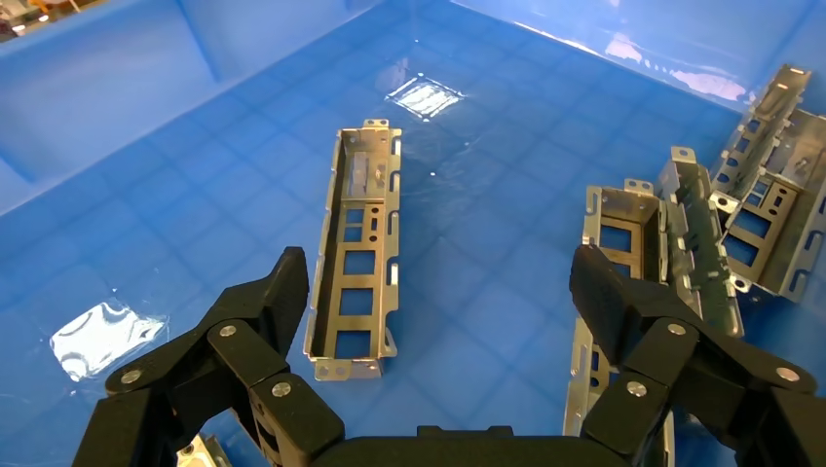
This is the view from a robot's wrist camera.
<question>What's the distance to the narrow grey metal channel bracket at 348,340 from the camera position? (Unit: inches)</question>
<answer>7.3</answer>
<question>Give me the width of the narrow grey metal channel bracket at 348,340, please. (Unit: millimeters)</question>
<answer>36</answer>
